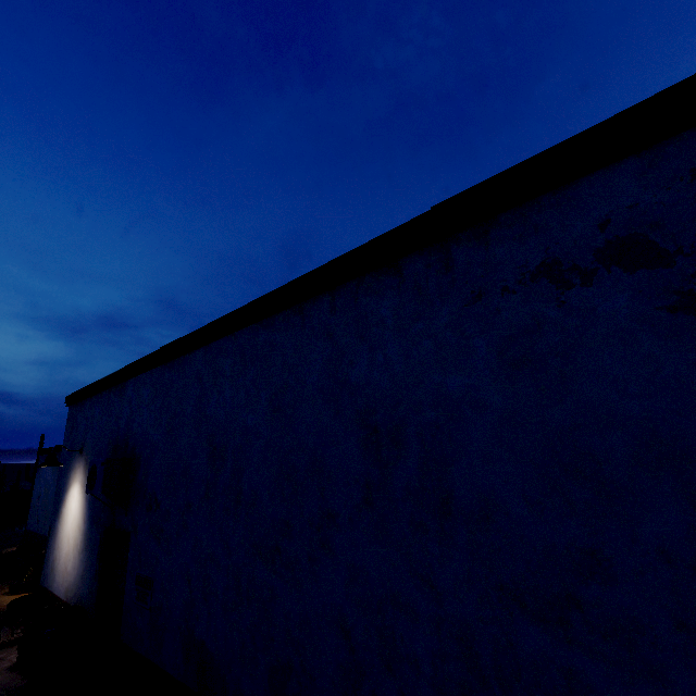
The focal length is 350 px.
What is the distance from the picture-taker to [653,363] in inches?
74.5

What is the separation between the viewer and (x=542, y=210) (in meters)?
2.41

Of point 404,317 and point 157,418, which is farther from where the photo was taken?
point 157,418

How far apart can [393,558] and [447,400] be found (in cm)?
127

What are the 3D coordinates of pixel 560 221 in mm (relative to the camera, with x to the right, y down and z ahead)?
(1418, -845, 2320)

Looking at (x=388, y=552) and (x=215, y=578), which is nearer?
(x=388, y=552)

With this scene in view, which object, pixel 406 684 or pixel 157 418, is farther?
pixel 157 418

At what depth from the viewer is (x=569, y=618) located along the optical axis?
1.92m

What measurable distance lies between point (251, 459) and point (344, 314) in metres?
1.96

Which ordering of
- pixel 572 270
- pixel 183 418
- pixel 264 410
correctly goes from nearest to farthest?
pixel 572 270, pixel 264 410, pixel 183 418

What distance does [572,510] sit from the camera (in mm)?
1997

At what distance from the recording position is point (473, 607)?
2227 mm

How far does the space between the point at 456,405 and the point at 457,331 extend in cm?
56

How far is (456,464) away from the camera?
8.08ft

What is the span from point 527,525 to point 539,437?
1.76 feet

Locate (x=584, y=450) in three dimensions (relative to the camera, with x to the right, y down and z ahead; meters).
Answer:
(1.37, 0.59, 2.01)

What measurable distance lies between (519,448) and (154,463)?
5.30 metres

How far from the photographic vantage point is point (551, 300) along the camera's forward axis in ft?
7.43

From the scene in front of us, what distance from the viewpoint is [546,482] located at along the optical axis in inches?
82.7

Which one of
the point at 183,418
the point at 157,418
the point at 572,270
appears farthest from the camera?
the point at 157,418

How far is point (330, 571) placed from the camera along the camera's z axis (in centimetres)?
297

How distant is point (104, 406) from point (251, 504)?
17.8ft

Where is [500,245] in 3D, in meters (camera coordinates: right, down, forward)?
(1.12, -0.75, 2.55)
